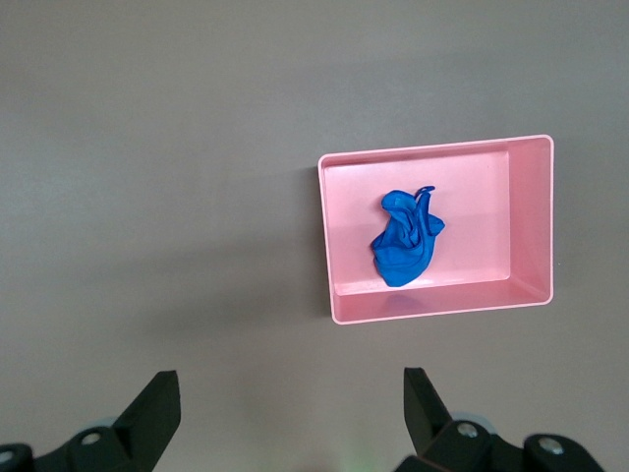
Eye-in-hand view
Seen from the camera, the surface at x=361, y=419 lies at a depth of 27 inches.
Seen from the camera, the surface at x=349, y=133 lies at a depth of 24 inches.
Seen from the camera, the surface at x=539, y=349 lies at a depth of 26 inches.
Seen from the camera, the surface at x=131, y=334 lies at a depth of 26 inches.
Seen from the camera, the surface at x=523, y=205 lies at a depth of 23 inches.
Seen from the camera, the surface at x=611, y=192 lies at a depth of 24 inches.
